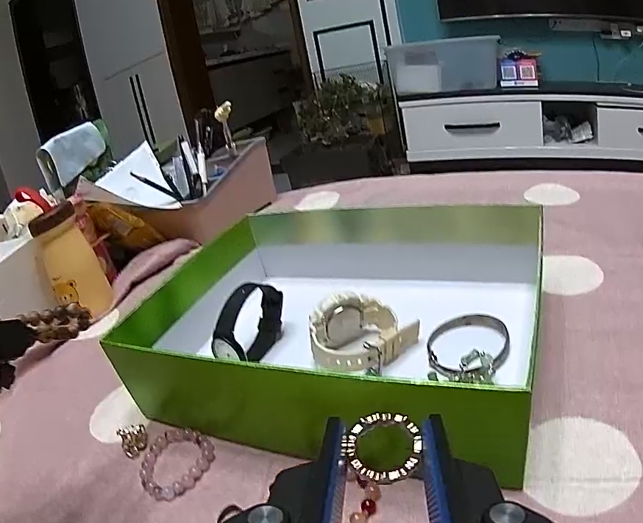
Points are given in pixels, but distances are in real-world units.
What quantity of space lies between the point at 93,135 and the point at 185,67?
2.16 meters

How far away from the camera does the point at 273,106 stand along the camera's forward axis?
378.9 cm

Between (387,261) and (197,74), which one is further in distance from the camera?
(197,74)

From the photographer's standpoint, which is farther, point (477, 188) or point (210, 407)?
point (477, 188)

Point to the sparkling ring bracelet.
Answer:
(382, 437)

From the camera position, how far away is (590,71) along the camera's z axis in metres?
1.70

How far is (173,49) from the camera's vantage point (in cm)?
249.5

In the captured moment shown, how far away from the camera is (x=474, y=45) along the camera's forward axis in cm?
162.5

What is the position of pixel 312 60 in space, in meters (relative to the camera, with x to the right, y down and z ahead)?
(-0.075, -1.044, 2.201)

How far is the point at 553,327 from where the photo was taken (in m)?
0.30

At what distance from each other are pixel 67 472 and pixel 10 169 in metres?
3.73

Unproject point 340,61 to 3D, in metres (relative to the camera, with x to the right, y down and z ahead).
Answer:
(0.070, -1.017, 2.148)

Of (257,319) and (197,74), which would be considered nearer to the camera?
(257,319)

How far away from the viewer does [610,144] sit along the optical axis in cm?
155.9

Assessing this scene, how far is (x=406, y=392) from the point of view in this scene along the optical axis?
185 millimetres

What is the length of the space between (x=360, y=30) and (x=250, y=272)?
197.7cm

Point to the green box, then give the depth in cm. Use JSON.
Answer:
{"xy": [320, 404], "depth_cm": 21.3}

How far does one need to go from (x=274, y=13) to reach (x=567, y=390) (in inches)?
169.63

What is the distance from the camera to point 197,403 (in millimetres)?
265
